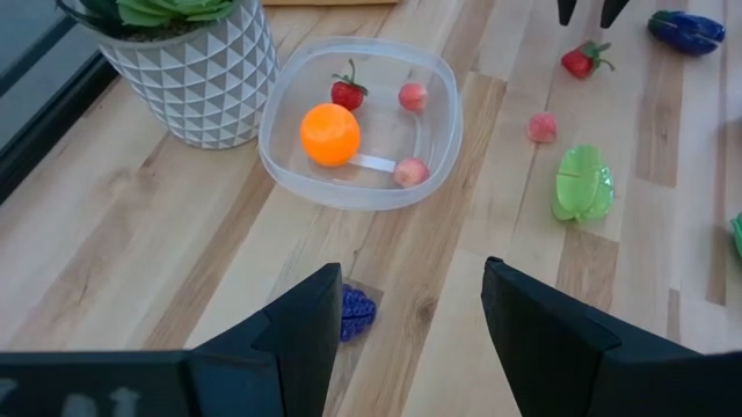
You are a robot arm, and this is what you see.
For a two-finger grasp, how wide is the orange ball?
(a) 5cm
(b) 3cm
a
